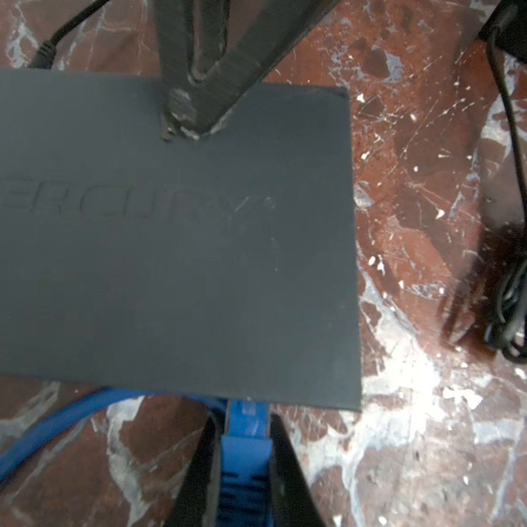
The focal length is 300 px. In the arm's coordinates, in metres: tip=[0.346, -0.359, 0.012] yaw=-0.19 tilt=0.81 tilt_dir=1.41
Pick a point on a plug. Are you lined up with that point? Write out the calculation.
Plug: at (244, 456)
Where the gripper would land, going straight down: (244, 430)
Gap right in the image ≈ 0.000 m
Gap up in the image ≈ -0.001 m
Image right, in the arm's axes = (cos(yaw), sin(yaw)) = (cos(-0.19), sin(-0.19)) = (0.982, -0.189)
Image up, in the arm's axes = (-sin(yaw), cos(yaw)) = (0.189, 0.982)
Move = gap right × image right + gap up × image up = 0.000 × (0.982, -0.189) + (-0.001) × (0.189, 0.982) = (0.000, -0.001) m
New position = tip + move = (0.346, -0.359) + (0.000, -0.001) = (0.346, -0.360) m
Distance to move = √(0.000² + (-0.001)²) = 0.001 m
Lined up (within 0.02 m)? 0.001 < 0.02, so yes
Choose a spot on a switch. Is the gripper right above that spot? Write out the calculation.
Switch: at (100, 236)
Where the gripper would land, going straight down: (244, 430)
Gap right in the image ≈ -0.044 m
Gap up in the image ≈ 0.056 m
Image right, in the arm's axes = (cos(yaw), sin(yaw)) = (cos(-0.19), sin(-0.19)) = (0.982, -0.189)
Image up, in the arm's axes = (-sin(yaw), cos(yaw)) = (0.189, 0.982)
Move = gap right × image right + gap up × image up = -0.044 × (0.982, -0.189) + 0.056 × (0.189, 0.982) = (-0.033, 0.063) m
New position = tip + move = (0.346, -0.359) + (-0.033, 0.063) = (0.313, -0.296) m
Distance to move = √((-0.033)² + 0.063²) = 0.071 m
Lined up (within 0.02 m)? 0.071 ≥ 0.02, so no
